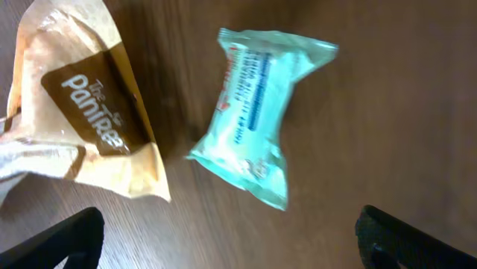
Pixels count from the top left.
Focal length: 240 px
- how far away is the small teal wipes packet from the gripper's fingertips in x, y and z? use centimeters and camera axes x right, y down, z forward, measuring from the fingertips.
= 2.2, -8.2, 5.5
